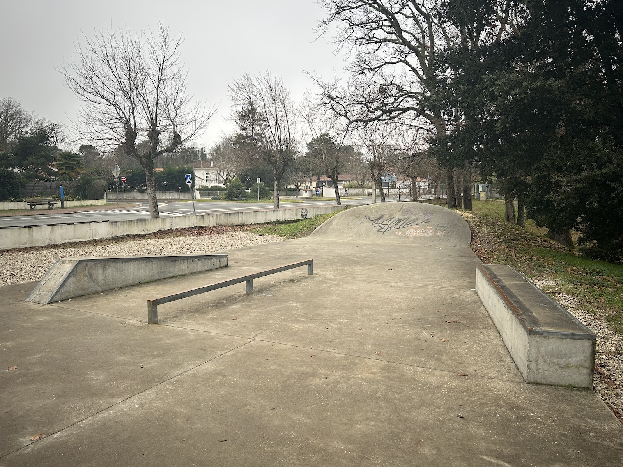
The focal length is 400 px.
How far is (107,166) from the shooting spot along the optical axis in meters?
52.7

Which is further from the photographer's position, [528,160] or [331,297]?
[528,160]

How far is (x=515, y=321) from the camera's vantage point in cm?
405

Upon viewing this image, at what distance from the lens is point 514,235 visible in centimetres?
1482

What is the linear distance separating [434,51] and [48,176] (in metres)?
38.9

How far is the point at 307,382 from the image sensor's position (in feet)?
11.7

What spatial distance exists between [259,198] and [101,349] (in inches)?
1760

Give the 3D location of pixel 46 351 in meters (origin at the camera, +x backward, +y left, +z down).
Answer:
(-4.32, 2.81, 1.25)

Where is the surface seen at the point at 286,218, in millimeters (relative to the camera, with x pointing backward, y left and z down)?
(-22481, 1375, -837)

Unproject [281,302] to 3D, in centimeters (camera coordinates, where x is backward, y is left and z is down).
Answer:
(-632, 46, 108)

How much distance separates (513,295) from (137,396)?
416 cm

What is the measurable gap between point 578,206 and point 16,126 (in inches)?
2250

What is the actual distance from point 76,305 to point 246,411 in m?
4.30

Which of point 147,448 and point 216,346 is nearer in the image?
point 147,448

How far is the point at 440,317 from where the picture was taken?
5.57 meters

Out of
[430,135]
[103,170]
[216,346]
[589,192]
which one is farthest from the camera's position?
[103,170]

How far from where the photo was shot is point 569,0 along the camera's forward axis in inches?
383

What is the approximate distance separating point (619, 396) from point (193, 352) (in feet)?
13.1

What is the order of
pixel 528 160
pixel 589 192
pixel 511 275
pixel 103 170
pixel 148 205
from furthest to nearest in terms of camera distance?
pixel 103 170
pixel 148 205
pixel 528 160
pixel 589 192
pixel 511 275

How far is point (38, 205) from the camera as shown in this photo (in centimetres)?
3032

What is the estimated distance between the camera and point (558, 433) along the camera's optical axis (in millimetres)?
2845

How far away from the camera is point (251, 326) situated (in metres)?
5.14
